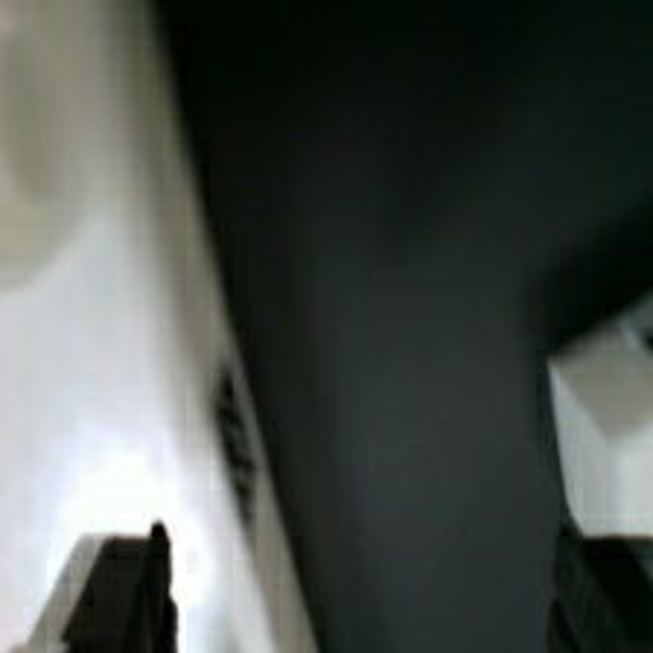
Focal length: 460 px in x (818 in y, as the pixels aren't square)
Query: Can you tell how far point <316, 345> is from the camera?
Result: Looks like 13.0 cm.
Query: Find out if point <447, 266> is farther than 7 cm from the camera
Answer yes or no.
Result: yes
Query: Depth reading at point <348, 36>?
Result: 11.5 cm or so.
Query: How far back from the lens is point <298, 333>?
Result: Depth: 12.9 cm.
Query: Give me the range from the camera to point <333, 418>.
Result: 13.5 cm or so.
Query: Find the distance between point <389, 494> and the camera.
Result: 14.2 cm or so.
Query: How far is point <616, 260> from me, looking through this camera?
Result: Point <616, 260> sits about 13.3 cm away.
